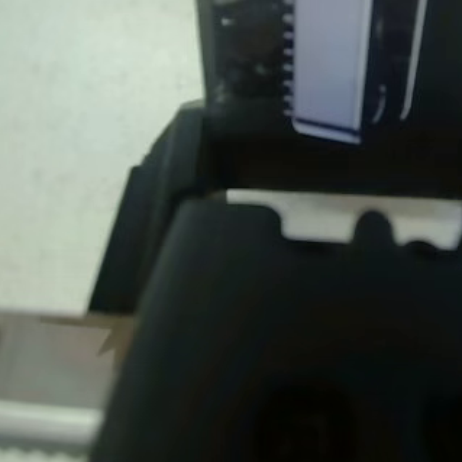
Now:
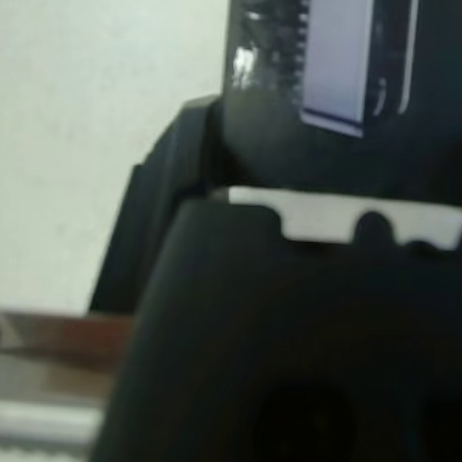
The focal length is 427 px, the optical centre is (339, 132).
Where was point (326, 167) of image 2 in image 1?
moved
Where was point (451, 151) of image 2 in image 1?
moved
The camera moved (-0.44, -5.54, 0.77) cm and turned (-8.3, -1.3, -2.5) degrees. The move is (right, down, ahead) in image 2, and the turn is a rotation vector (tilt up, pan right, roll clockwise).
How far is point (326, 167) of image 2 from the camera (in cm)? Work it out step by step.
Same point in image 1: it moved, so can't triangulate
Depth: about 9.0 cm
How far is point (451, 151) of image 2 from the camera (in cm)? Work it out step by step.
Same point in image 1: it moved, so can't triangulate
Depth: about 8.9 cm
